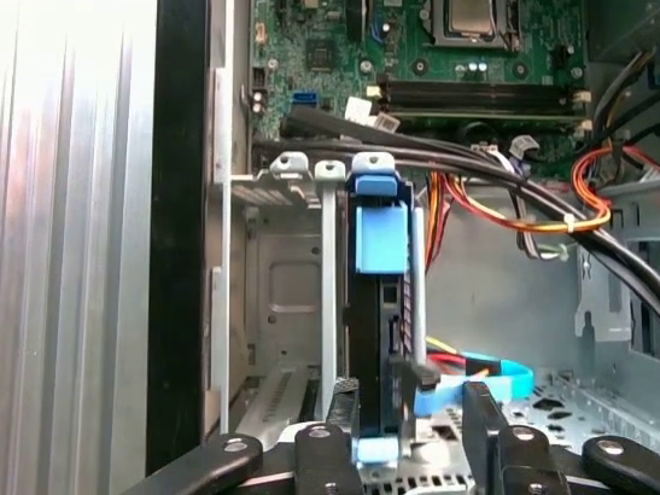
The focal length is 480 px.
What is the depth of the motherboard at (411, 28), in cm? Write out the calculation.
Real size: about 24.4 cm
Edges: (252, 28), (583, 28)
Size in the image = 583 - 252 = 331 px
Depth = focal length * real size / size in the image = 480 * 24.4 / 331 = 35.4 cm
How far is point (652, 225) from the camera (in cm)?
27.9
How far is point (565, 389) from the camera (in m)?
0.319
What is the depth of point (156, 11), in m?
0.177
